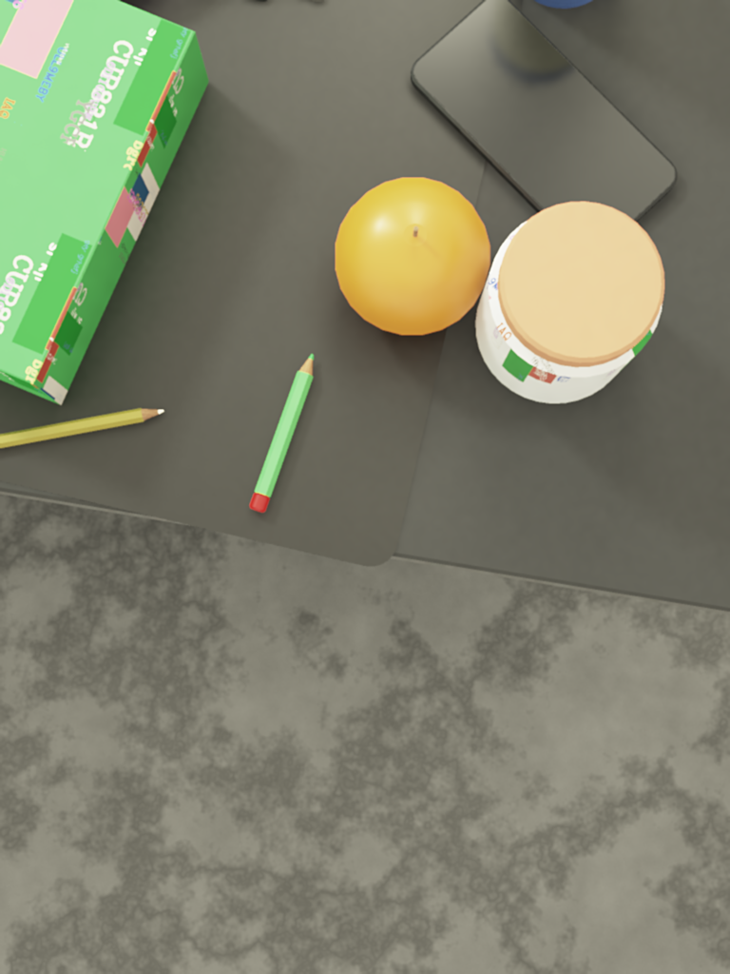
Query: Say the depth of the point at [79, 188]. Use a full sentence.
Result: The z-distance from the camera to the point at [79, 188] is 64.1 centimetres.
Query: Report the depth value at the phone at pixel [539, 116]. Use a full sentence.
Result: In camera coordinates, the phone at pixel [539, 116] has a depth of 70.0 centimetres.
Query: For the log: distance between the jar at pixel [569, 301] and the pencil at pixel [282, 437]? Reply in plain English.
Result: Straight-line distance, the jar at pixel [569, 301] to the pencil at pixel [282, 437]: 17.5 centimetres.
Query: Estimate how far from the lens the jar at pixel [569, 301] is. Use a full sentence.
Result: The range from the camera to the jar at pixel [569, 301] is 59.8 centimetres.
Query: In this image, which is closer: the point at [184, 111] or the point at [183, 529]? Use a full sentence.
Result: Comparing the point at [184, 111] with the point at [183, 529], the nearer to the camera is the point at [184, 111].
